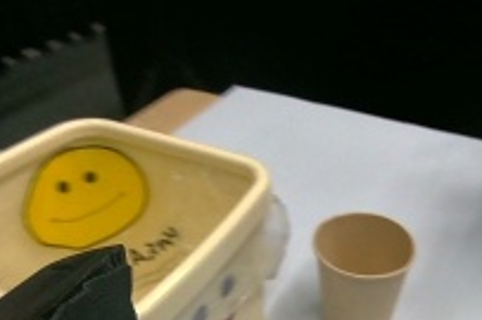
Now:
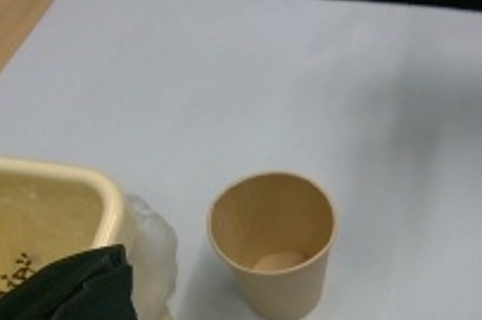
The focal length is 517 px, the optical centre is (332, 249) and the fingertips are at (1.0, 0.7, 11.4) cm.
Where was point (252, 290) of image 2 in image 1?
[333, 298]
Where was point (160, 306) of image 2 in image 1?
[260, 283]
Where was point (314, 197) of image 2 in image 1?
[401, 237]
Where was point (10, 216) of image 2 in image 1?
[176, 192]
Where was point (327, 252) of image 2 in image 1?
[403, 274]
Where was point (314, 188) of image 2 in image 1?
[403, 231]
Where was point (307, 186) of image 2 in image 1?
[398, 228]
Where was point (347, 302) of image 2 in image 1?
out of view
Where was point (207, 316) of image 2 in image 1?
out of view
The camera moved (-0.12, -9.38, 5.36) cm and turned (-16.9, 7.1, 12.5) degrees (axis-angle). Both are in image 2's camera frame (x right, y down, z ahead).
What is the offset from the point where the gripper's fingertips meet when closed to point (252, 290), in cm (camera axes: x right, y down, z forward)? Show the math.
Same point in image 1: (333, 298)
Lens distortion: small
Without the rotation = (333, 298) rotated by (16.9, -7.1, -12.5) degrees = (262, 151)
Disparity in y = 151 - 290 = -139 px
Pixels from centre = 151 - 249 = -98 px
Depth = (focal length * move down - pixels from centre * move ahead) / disparity = (517 * (-9.38) - (-98) * 5.36) / (-139) = (-4849.46 - (-525.28)) / (-139) = -4324.18 / (-139) = 31.1 cm
Right of the camera = (x - centre x) * depth / focal length = (252 - 332) * 31.1 / 517 = -4.8 cm
Down from the camera = (y - centre y) * depth / focal length = (290 - 249) * 31.1 / 517 = 2.5 cm
Offset = (right, down, depth) - fingertips = (-4.8, 2.5, 31.1) - (1.0, 0.7, 11.4) = (-5.8, 1.8, 19.7) cm
Between the fingers? no
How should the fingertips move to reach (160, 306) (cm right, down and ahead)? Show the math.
Same point in image 1: (260, 283)
Lens distortion: small
Without the rotation = (260, 283) rotated by (16.9, -7.1, -12.5) degrees = (184, 151)
Disparity in y = 151 - 306 = -155 px
Pixels from centre = 151 - 249 = -98 px
Depth = (focal length * move down - pixels from centre * move ahead) / disparity = (517 * (-9.38) - (-98) * 5.36) / (-155) = (-4849.46 - (-525.28)) / (-155) = -4324.18 / (-155) = 27.9 cm
Right of the camera = (x - centre x) * depth / focal length = (160 - 332) * 27.9 / 517 = -9.3 cm
Down from the camera = (y - centre y) * depth / focal length = (306 - 249) * 27.9 / 517 = 3.1 cm
Offset = (right, down, depth) - fingertips = (-9.3, 3.1, 27.9) - (1.0, 0.7, 11.4) = (-10.3, 2.4, 16.5) cm
Between the fingers? no
